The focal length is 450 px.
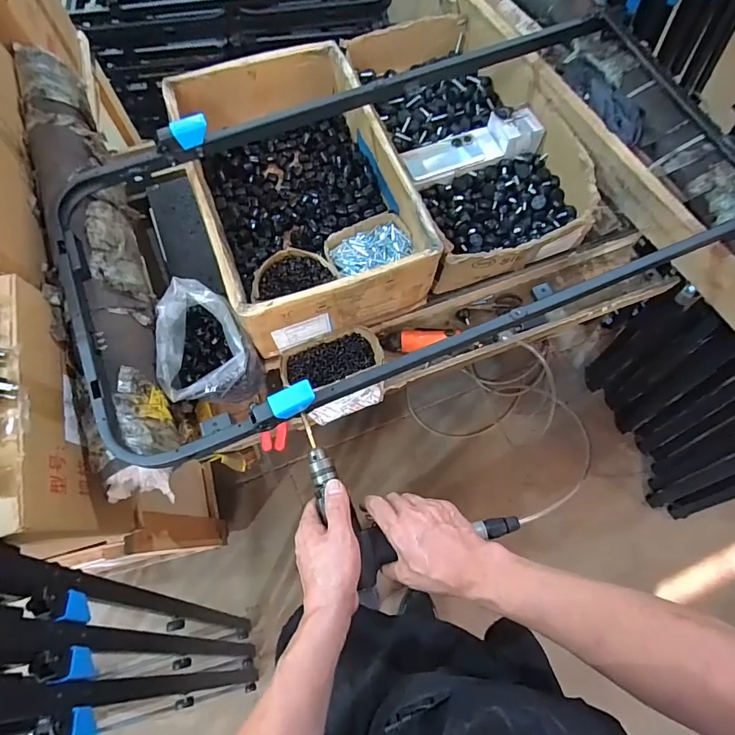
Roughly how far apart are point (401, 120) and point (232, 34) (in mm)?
872

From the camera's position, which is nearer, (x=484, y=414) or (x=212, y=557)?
(x=212, y=557)

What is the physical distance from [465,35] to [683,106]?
481 millimetres

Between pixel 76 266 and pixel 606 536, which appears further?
pixel 606 536

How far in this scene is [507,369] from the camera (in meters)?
1.60

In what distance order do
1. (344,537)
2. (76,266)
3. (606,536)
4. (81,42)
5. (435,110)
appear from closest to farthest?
(344,537) → (76,266) → (435,110) → (81,42) → (606,536)

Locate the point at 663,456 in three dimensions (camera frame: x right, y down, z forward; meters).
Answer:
(0.984, 0.296, 1.481)

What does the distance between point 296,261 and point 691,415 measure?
1.27m

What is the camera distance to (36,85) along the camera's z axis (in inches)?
31.22

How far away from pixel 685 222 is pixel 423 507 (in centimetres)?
69.0

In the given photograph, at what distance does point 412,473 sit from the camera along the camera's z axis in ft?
4.70

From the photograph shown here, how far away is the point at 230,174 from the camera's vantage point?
936 millimetres

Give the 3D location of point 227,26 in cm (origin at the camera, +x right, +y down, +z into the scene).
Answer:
(-45.0, -109.2, 143.1)

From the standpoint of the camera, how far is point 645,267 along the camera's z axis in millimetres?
674

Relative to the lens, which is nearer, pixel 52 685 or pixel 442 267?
pixel 52 685

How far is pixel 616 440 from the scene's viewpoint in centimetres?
149.0

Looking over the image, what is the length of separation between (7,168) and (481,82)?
936 millimetres

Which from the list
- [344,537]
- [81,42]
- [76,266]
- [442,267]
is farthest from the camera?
[81,42]

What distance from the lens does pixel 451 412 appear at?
152.6 centimetres

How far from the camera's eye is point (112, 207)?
2.421 feet

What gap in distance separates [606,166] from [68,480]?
1044 millimetres

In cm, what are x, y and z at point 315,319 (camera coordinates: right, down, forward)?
(-8.9, -8.1, 76.0)

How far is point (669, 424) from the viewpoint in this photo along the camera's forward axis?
1.42 meters
